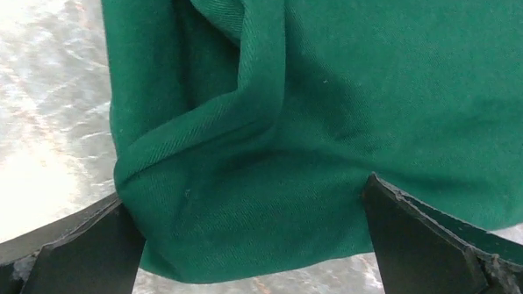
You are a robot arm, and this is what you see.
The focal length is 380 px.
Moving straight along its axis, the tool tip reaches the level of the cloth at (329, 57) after sixty millimetres.
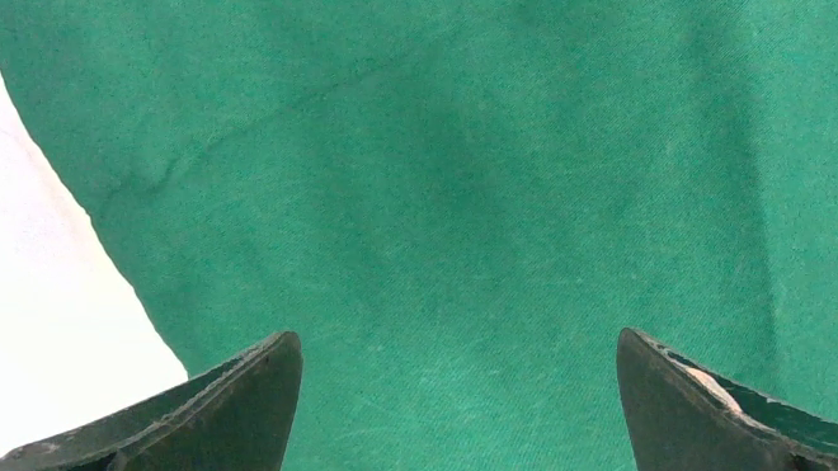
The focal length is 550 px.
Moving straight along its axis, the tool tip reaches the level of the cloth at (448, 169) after eighty-five millimetres.
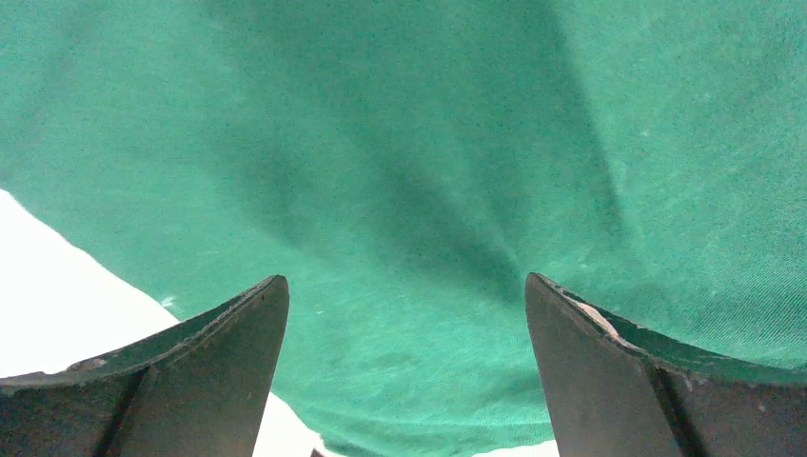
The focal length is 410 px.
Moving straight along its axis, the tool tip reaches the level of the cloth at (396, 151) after thirty-three millimetres.
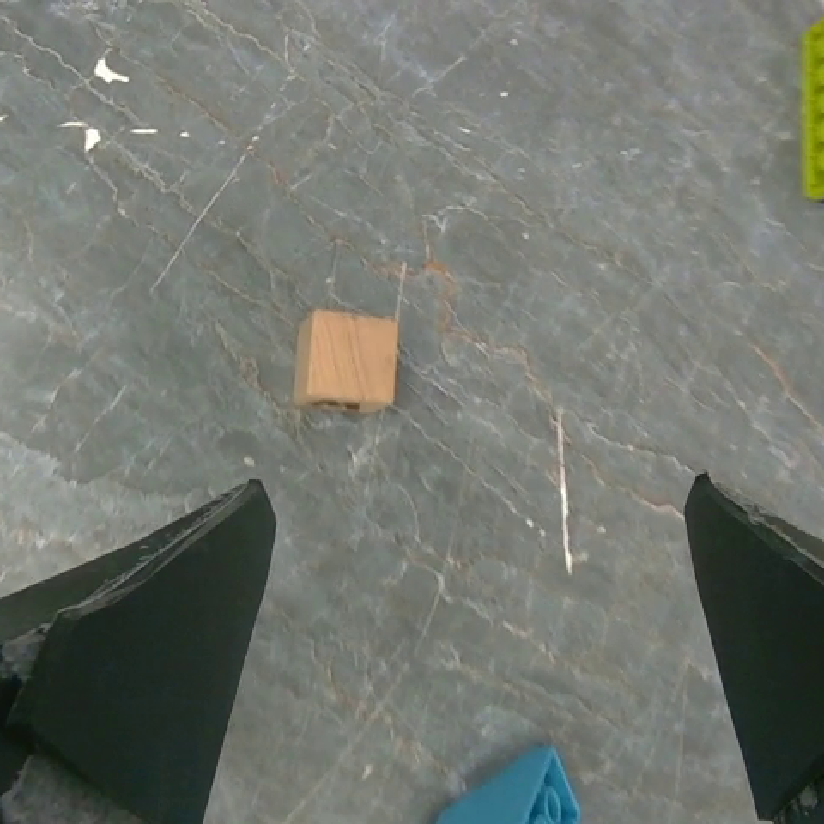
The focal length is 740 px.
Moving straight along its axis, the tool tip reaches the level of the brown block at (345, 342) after ninety-six millimetres.
